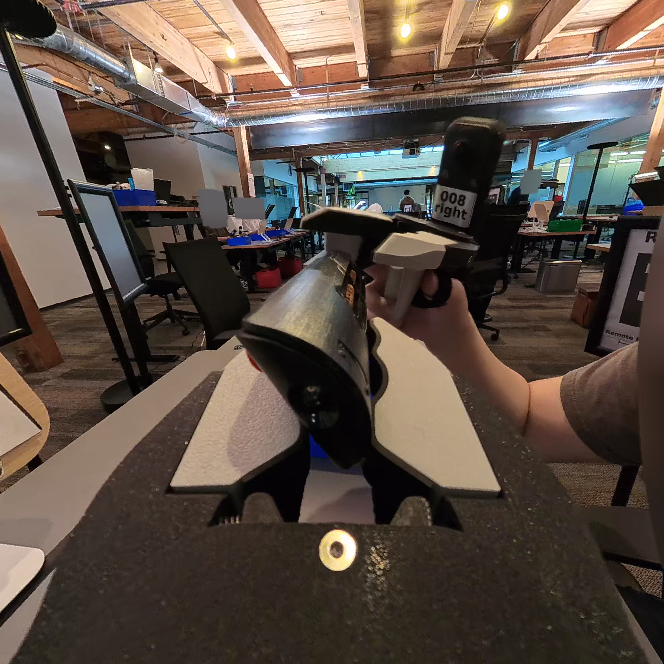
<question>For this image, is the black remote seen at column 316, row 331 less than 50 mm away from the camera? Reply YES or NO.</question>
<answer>NO</answer>
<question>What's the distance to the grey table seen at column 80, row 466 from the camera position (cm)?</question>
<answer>Estimated at 47.0 cm.</answer>
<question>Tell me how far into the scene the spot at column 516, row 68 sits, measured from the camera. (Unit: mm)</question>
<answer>Roughly 4559 mm from the viewpoint.</answer>
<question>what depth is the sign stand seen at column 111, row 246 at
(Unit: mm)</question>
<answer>It's roughly 847 mm from the lens.</answer>
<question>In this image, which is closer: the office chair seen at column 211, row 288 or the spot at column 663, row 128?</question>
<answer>The office chair seen at column 211, row 288.</answer>
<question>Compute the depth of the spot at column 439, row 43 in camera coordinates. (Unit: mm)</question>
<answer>The depth is 4683 mm.</answer>
